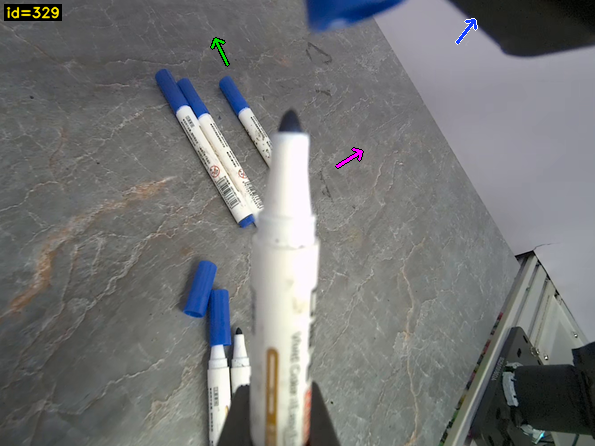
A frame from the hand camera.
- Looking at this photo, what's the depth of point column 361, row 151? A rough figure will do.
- 39cm
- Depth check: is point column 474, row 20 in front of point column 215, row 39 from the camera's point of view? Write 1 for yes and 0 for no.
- 1
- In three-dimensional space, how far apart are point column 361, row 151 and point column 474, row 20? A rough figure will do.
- 33cm
